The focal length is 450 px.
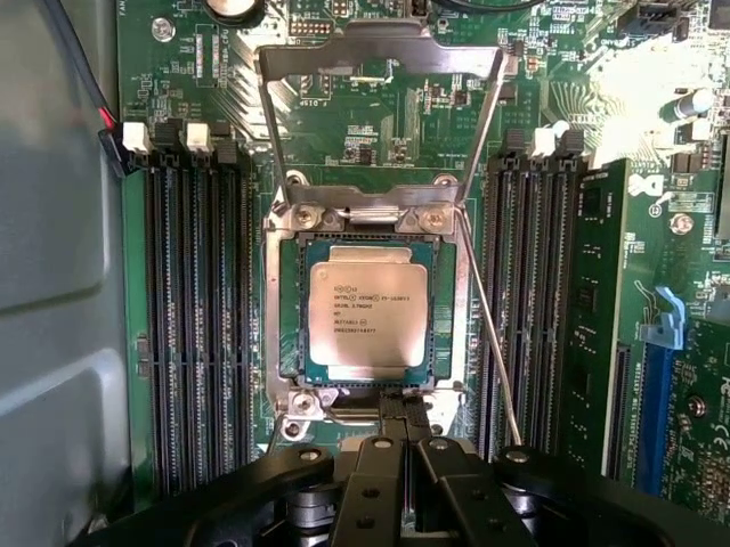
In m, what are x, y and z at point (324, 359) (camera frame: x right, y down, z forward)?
(-0.014, 0.029, 0.163)

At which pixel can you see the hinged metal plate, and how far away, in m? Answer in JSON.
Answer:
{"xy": [382, 51], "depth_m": 0.104}

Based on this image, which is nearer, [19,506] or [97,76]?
[19,506]

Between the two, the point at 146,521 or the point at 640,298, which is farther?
the point at 640,298

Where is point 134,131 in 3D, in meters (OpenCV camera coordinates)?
(-0.074, -0.047, 0.142)

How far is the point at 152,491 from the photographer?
17.4 centimetres

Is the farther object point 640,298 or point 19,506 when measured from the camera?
point 640,298

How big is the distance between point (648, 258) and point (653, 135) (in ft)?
0.153

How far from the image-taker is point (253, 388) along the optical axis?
0.171 metres

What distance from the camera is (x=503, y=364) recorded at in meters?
0.172

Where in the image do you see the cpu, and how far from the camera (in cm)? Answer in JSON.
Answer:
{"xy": [366, 317], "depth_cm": 16.2}

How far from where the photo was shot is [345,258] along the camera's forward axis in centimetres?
16.2

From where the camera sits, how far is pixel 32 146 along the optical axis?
0.120m

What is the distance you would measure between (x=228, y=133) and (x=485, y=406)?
0.461 ft

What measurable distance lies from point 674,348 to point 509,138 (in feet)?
0.319

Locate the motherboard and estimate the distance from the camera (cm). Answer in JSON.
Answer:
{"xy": [375, 136], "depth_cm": 16.4}

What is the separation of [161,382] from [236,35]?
0.423 ft

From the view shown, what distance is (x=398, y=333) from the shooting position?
0.163 m

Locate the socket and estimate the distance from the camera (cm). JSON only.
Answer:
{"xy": [286, 342], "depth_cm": 17.0}

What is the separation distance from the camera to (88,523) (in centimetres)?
15.6

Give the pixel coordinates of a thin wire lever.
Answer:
(503, 376)

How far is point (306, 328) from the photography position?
0.165 m
